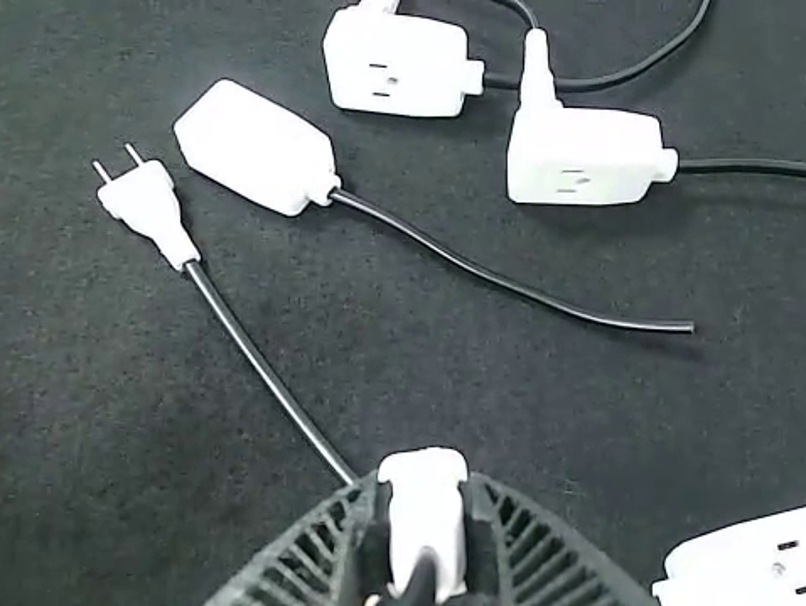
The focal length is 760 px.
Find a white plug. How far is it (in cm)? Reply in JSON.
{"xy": [420, 515], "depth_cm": 12.2}
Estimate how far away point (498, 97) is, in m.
0.30
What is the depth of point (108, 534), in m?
0.23
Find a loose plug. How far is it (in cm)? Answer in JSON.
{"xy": [142, 193], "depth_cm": 26.7}
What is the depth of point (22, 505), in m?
0.23
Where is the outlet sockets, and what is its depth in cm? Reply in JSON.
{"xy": [398, 64], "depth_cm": 27.1}
